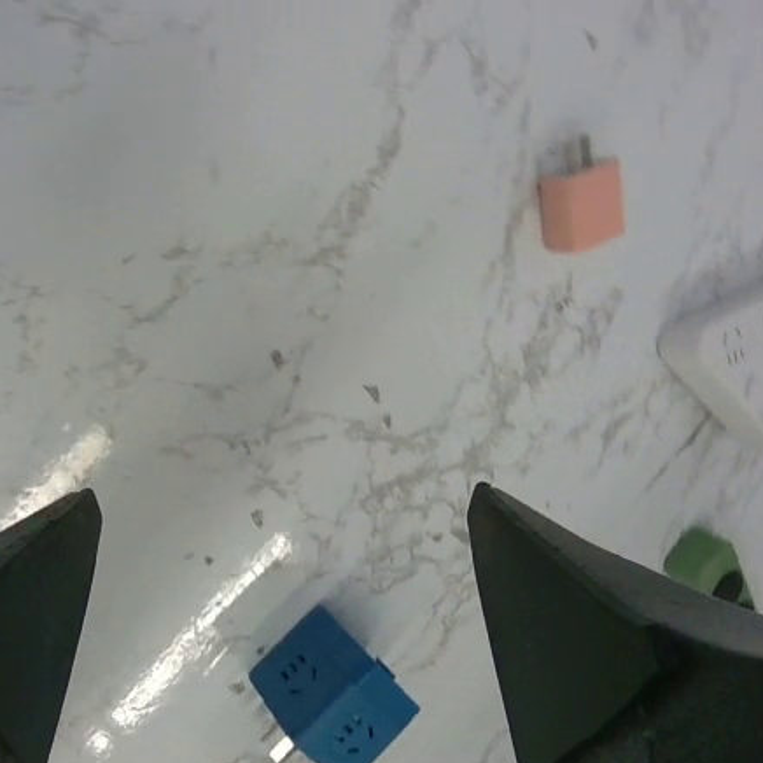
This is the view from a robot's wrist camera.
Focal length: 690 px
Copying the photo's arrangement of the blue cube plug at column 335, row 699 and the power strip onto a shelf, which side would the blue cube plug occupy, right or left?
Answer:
Left
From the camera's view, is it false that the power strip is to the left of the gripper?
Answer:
Yes
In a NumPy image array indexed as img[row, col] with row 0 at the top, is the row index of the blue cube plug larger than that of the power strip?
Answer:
Yes
